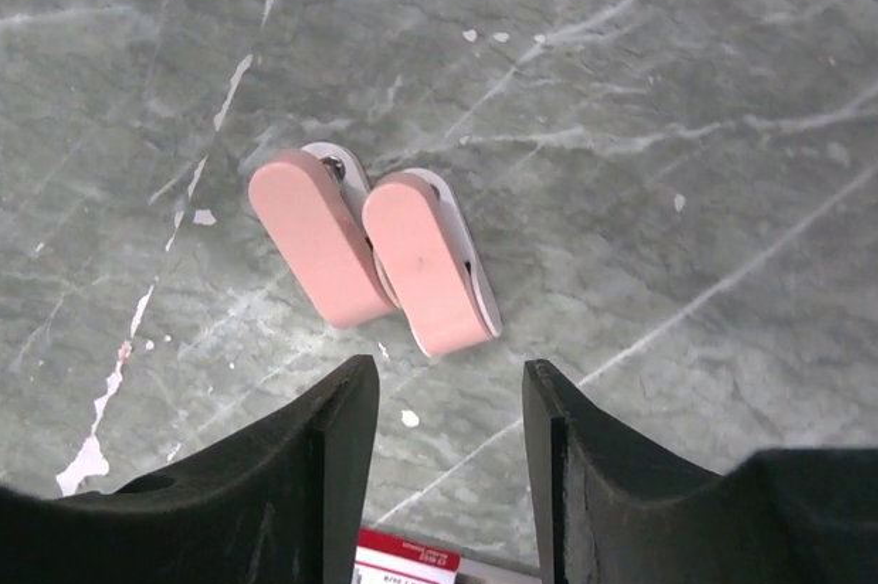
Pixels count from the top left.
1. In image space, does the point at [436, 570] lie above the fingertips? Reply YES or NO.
NO
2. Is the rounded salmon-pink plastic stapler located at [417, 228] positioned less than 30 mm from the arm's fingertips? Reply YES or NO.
NO
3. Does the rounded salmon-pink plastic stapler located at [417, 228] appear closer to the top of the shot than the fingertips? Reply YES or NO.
YES
